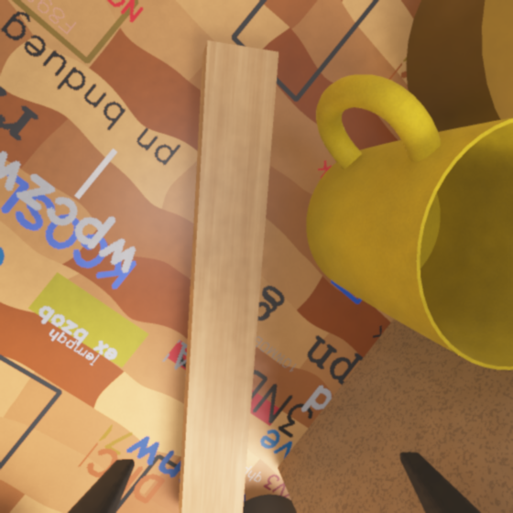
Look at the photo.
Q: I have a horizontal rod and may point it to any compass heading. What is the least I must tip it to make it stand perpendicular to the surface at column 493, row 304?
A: ~0 degrees.
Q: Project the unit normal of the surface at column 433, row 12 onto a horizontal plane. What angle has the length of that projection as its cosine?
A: ~0 degrees.
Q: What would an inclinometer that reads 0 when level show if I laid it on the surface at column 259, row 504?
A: ~90 degrees.
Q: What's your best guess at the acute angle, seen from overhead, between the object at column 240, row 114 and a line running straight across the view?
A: ~86 degrees.
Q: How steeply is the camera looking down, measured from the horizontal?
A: ~73 degrees.
